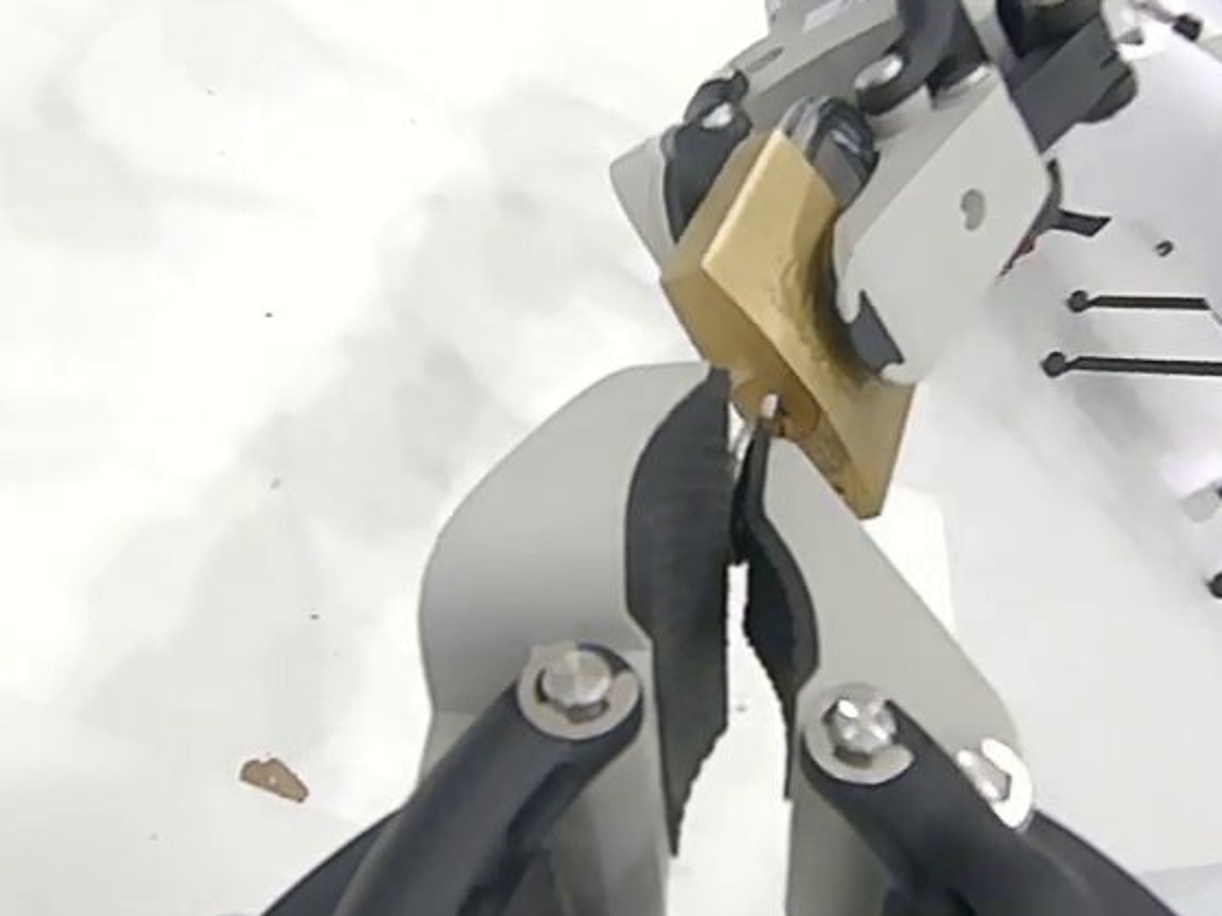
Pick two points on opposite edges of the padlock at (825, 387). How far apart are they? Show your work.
Physical size ≈ 4.6 cm
Endpoints: (719, 185), (883, 497)
Size in pixels = √((883 − 719)² + (497 − 185)²) = 352 px
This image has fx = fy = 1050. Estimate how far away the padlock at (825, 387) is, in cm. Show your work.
Distance from the camera = focal length × physical size / size in pixels = 1050 × 4.6 / 352 = 13.7 cm
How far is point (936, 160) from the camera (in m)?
0.140
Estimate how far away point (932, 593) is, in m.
0.435
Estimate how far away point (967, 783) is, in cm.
8.3
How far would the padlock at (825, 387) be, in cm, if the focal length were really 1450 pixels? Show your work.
Distance from the camera = focal length × physical size / size in pixels = 1450 × 4.6 / 352 = 18.9 cm
